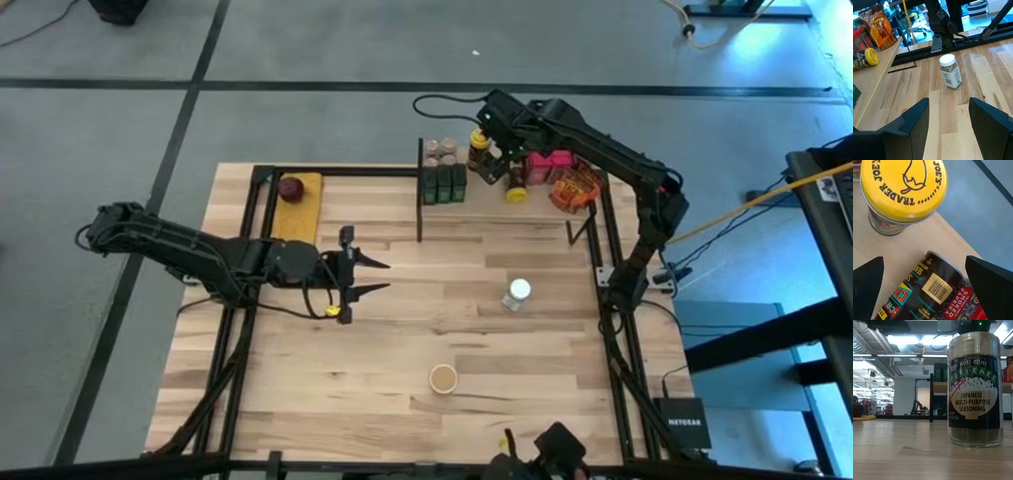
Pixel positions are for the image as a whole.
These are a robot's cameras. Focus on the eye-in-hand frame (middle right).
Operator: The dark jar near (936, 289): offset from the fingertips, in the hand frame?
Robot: right 1.4 cm; down 4.1 cm; forward 2.2 cm
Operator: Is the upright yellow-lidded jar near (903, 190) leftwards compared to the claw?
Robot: yes
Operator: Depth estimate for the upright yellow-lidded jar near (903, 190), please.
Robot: 7.4 cm
